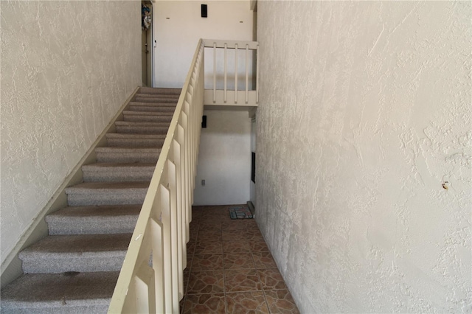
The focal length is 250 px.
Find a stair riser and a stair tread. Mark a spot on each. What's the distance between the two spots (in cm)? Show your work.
Stair riser: at (72, 263), depth: about 215.0 cm
Stair tread: at (78, 245), depth: about 223.1 cm
Offset across the image: about 12.3 cm
Depth offset = 223.1 - 215.0 = 8.1 cm
Distance = sqrt(offset across the image^2 + depth offset^2) = sqrt(12.3^2 + 8.1^2) = 14.7 cm
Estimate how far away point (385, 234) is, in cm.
142.5
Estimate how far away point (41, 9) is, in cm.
227.0
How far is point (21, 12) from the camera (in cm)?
208.7
